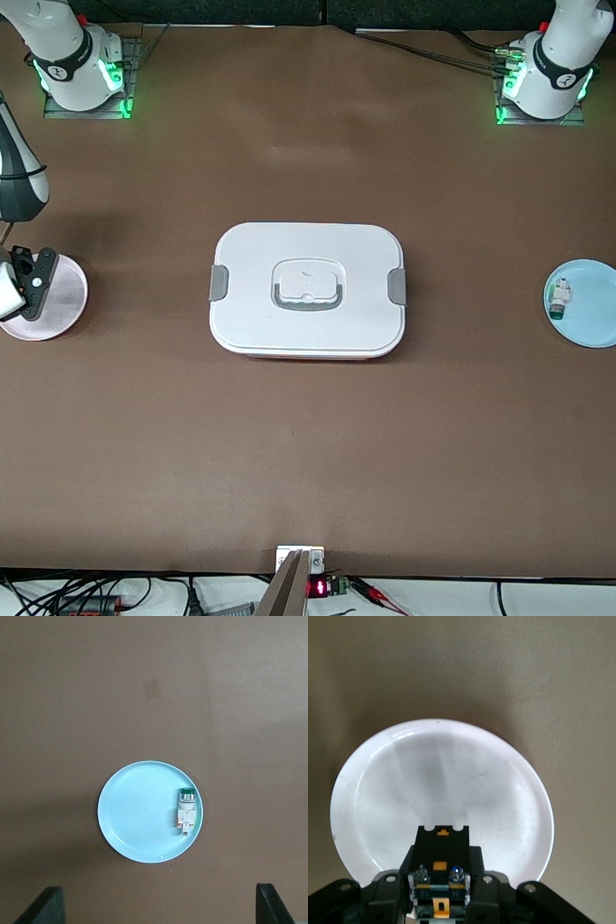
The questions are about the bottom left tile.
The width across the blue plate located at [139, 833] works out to 18.5 centimeters.
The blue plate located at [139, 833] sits 58.7 centimeters from the camera.
